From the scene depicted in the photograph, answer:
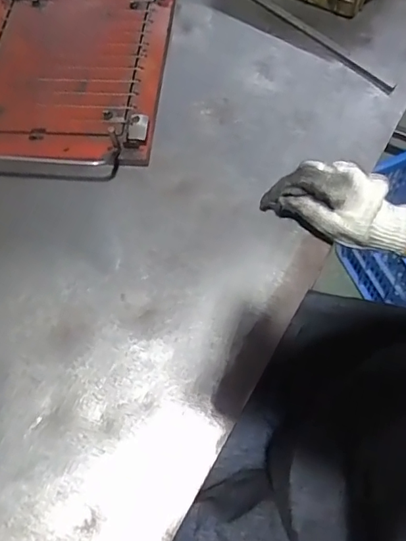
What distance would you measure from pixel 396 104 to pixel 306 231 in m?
0.200

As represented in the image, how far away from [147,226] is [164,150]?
0.093 m

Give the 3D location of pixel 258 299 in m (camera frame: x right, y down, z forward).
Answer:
(0.054, 0.028, 0.490)

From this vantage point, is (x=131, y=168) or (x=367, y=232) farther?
(x=131, y=168)

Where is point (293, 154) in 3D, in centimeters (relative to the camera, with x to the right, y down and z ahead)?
(10.1, -13.0, 55.2)

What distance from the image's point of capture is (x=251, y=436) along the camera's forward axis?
735 mm

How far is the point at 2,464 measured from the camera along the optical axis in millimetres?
450

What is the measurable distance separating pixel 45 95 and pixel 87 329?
0.957ft

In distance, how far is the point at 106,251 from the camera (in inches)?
20.39

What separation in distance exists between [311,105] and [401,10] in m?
0.190

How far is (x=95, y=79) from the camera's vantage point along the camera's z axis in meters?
0.593

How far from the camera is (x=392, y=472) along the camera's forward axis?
0.327 meters

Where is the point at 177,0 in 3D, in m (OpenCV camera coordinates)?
(-0.034, -0.360, 0.652)

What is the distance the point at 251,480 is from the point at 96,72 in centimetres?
53.9

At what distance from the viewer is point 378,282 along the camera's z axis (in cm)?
108.6

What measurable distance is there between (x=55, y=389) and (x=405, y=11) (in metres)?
0.598

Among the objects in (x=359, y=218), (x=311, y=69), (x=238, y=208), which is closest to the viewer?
(x=359, y=218)

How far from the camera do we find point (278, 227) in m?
0.518

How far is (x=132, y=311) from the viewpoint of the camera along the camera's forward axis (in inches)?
19.41

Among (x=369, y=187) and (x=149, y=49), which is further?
(x=149, y=49)

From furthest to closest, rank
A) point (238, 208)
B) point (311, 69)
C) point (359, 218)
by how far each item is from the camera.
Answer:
point (311, 69) > point (238, 208) > point (359, 218)

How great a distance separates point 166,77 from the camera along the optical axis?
1.921 feet

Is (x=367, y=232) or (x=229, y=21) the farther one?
(x=229, y=21)
